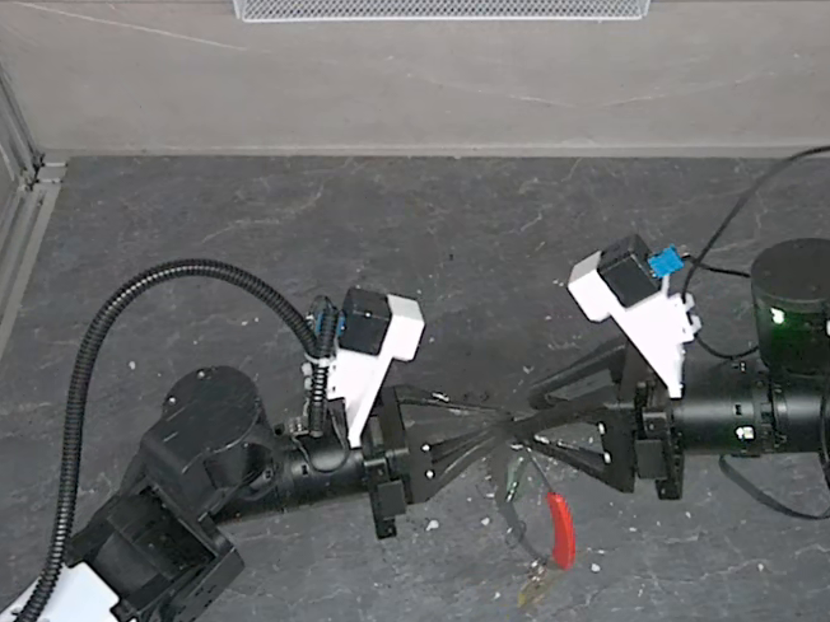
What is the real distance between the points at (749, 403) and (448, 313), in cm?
56.4
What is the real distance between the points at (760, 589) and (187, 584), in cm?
58.0
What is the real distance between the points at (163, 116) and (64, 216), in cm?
17.9
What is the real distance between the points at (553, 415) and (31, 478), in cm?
62.8
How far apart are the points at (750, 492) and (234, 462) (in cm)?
31.7
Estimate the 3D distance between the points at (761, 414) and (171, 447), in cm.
33.7
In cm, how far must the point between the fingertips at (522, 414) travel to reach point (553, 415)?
4.3
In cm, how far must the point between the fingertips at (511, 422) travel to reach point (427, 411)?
6.3
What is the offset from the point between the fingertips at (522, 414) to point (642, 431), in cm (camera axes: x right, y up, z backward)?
6.0, 0.5, 7.9
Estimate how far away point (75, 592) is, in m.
0.520
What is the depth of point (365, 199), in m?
1.195
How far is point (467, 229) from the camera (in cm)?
115.6
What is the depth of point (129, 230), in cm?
115.3
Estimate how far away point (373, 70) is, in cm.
116.5
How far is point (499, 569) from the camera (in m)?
0.883
